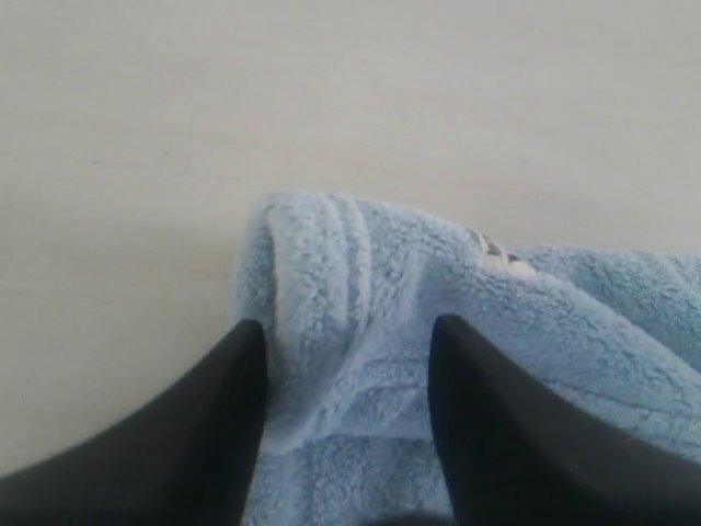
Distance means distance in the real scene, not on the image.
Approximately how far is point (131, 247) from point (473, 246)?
93 millimetres

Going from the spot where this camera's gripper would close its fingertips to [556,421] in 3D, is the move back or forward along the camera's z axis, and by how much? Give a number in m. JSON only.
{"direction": "back", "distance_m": 0.045}

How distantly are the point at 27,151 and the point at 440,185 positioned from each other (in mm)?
124

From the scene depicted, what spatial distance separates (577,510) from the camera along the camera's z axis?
52mm

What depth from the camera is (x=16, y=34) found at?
0.154 meters

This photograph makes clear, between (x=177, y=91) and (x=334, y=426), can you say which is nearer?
(x=334, y=426)

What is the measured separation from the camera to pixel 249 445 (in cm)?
9.9

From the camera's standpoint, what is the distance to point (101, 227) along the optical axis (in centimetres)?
14.9

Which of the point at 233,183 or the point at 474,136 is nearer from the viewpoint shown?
the point at 233,183

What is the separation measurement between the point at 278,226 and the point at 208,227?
0.051 metres

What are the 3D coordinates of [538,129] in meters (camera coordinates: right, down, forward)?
(0.070, -0.040, 0.200)

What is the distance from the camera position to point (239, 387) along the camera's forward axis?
8.9 cm

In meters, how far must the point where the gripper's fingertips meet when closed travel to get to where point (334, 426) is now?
0.020

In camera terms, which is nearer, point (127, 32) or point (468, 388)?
point (468, 388)

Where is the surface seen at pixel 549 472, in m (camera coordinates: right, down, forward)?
(0.022, 0.026, 0.060)

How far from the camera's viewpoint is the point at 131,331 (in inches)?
5.75

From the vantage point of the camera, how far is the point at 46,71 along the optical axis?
15.4 centimetres

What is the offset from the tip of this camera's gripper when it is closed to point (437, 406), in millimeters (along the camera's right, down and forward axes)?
(16, 2, -9)

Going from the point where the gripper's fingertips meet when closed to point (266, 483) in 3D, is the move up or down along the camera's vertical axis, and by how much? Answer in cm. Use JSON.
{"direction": "down", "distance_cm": 3.0}

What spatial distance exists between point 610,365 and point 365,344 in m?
0.065

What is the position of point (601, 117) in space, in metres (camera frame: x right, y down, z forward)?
(0.098, -0.046, 0.210)

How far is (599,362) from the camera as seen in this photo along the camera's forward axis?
0.136m

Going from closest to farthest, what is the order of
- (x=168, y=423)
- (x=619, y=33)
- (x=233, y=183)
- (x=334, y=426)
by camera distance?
(x=168, y=423), (x=334, y=426), (x=233, y=183), (x=619, y=33)

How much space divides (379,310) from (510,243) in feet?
0.282

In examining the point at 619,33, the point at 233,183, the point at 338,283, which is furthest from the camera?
the point at 619,33

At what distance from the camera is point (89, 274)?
0.146 metres

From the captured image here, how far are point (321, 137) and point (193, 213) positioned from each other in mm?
48
